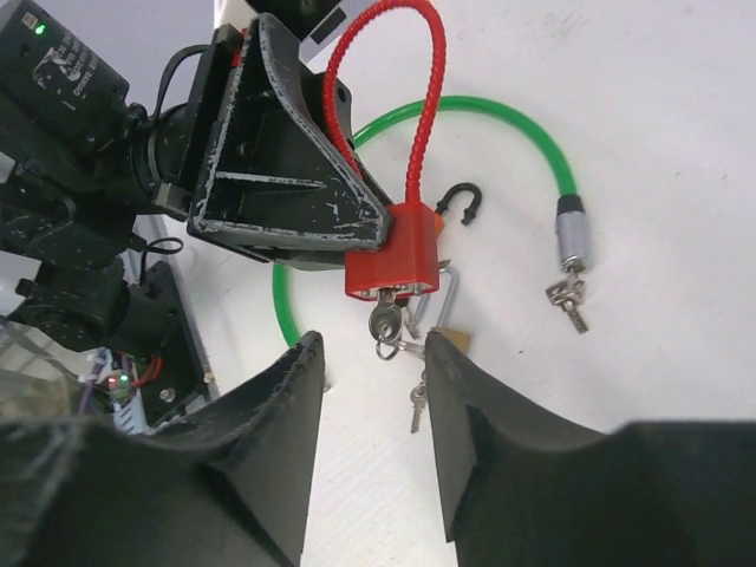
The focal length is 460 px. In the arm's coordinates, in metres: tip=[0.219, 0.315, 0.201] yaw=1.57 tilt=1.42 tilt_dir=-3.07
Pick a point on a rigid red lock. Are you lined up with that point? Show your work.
Rigid red lock: pixel (405, 266)
Going straight down, the gripper lands at: (504, 445)
Gap right in the image ~ 0.012 m (measured parallel to the ground, though from here the point appears left of the landing spot)
Gap up in the image ~ 0.025 m
Image right, in the arm's axes = (cos(yaw), sin(yaw)) = (cos(1.57), sin(1.57)) = (0.001, 1.000)
Image up, in the arm's axes = (-sin(yaw), cos(yaw)) = (-1.000, 0.001)
Move = gap right * image right + gap up * image up = 0.012 * (0.001, 1.000) + 0.025 * (-1.000, 0.001) = (-0.025, 0.012) m
New position = tip + move = (0.219, 0.315) + (-0.025, 0.012) = (0.194, 0.327) m
Length of the move = sqrt((-0.025)**2 + 0.012**2) = 0.028 m
Lined up (within 0.02 m)? 0.028 >= 0.02, so no
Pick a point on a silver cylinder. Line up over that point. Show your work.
Silver cylinder: pixel (573, 239)
Going straight down, the gripper lands at: (504, 445)
Gap right in the image ~ 0.070 m
Gap up in the image ~ 0.125 m
Image right, in the arm's axes = (cos(yaw), sin(yaw)) = (cos(1.57), sin(1.57)) = (0.001, 1.000)
Image up, in the arm's axes = (-sin(yaw), cos(yaw)) = (-1.000, 0.001)
Move = gap right * image right + gap up * image up = 0.070 * (0.001, 1.000) + 0.125 * (-1.000, 0.001) = (-0.125, 0.070) m
New position = tip + move = (0.219, 0.315) + (-0.125, 0.070) = (0.094, 0.385) m
Length of the move = sqrt((-0.125)**2 + 0.070**2) = 0.143 m
Lined up before moving (within 0.02 m)? 0.143 >= 0.02, so no
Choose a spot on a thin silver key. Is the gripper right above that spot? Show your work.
Thin silver key: pixel (416, 392)
Going straight down, the gripper lands at: (504, 445)
Gap right in the image ~ -0.057 m
Gap up in the image ~ 0.041 m
Image right, in the arm's axes = (cos(yaw), sin(yaw)) = (cos(1.57), sin(1.57)) = (0.001, 1.000)
Image up, in the arm's axes = (-sin(yaw), cos(yaw)) = (-1.000, 0.001)
Move = gap right * image right + gap up * image up = -0.057 * (0.001, 1.000) + 0.041 * (-1.000, 0.001) = (-0.041, -0.057) m
New position = tip + move = (0.219, 0.315) + (-0.041, -0.057) = (0.178, 0.258) m
Length of the move = sqrt((-0.041)**2 + (-0.057)**2) = 0.070 m
Lined up (within 0.02 m)? 0.070 >= 0.02, so no
